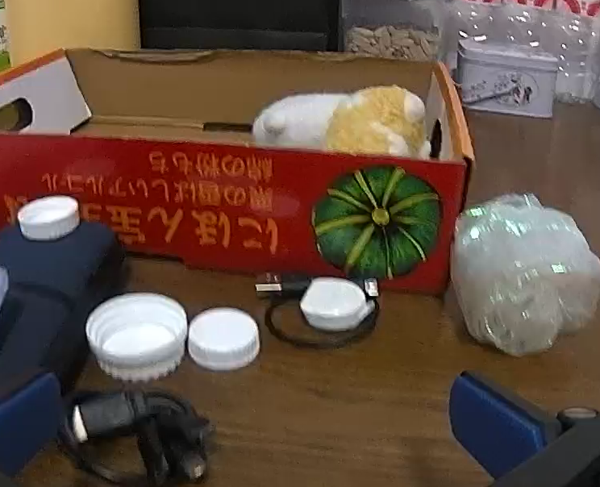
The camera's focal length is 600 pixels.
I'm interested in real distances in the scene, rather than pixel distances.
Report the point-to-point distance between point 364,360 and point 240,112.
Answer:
About 29.8 cm apart.
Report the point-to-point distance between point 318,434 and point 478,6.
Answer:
About 56.0 cm apart.
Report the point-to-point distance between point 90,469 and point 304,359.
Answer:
About 9.9 cm apart.
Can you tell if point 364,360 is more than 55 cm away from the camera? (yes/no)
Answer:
No.
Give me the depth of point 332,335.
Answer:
I'd estimate 25.6 cm.
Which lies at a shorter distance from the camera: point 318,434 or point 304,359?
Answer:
Point 318,434 sits closer.
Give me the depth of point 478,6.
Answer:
Point 478,6 sits about 61.3 cm away.
